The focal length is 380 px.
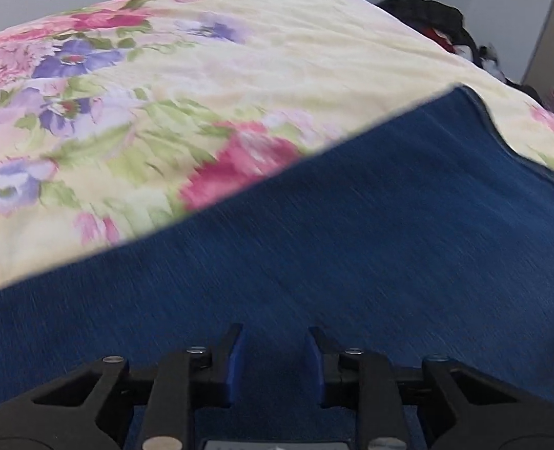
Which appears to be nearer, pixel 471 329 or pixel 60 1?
pixel 471 329

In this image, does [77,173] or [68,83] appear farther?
[68,83]

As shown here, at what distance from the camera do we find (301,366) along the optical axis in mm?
146

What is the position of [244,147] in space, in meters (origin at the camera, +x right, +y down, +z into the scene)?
(-0.022, -0.054, 0.263)

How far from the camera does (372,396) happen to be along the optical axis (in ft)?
0.25

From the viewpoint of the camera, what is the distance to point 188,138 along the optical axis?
0.854 feet

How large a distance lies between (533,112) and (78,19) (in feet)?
2.15

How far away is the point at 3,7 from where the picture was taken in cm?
108.4

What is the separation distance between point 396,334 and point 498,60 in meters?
3.03

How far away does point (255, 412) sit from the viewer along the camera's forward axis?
0.433 feet

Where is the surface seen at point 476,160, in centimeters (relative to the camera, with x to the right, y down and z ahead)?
(14.3, -4.8, 24.7)

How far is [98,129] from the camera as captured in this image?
26.0cm

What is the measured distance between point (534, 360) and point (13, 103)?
0.45 meters

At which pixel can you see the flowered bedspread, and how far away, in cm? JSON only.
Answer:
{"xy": [223, 72], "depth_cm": 34.3}

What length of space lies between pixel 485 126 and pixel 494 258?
13.0 cm

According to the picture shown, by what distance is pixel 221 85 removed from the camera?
12.74 inches

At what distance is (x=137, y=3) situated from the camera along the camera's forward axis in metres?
0.53

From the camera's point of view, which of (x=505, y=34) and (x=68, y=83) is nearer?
(x=68, y=83)
